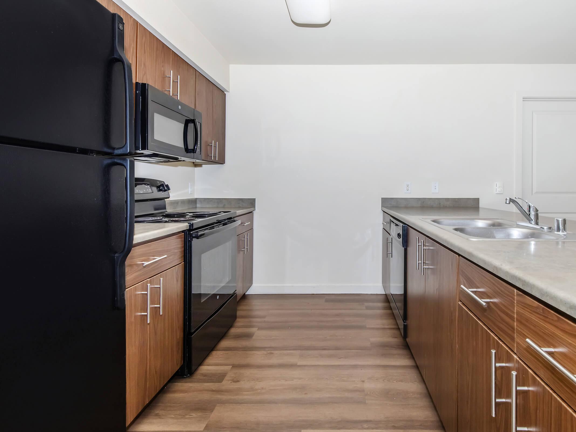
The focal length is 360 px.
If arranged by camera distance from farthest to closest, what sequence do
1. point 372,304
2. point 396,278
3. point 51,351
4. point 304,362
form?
point 372,304
point 396,278
point 304,362
point 51,351

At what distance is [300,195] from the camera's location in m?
3.61

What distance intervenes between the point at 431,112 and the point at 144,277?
3.09 metres

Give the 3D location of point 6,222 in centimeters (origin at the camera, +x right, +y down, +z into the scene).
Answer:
(-57, 1, 74)

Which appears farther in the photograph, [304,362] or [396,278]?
[396,278]

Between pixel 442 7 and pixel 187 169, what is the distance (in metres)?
2.44

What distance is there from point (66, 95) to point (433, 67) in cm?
348

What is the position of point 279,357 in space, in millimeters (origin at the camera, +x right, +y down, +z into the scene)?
(-54, 873, 2210)

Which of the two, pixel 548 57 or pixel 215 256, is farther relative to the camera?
pixel 548 57

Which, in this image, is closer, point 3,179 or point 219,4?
point 3,179

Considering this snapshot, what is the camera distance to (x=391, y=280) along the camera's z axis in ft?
9.42

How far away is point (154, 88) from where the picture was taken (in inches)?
79.6

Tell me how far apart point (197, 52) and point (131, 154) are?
2041 millimetres

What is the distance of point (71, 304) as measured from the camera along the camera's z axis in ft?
3.02

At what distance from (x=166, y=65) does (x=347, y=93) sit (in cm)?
184

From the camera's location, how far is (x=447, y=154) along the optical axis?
3.51 m

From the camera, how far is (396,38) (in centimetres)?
290

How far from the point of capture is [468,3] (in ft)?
7.73

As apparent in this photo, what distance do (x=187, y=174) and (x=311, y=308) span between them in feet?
5.55

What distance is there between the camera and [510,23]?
2.64 meters

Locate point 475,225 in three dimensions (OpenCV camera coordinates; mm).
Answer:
(1151, 56, 2189)

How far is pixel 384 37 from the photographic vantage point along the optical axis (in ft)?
9.50

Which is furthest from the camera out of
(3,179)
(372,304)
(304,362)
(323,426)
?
(372,304)
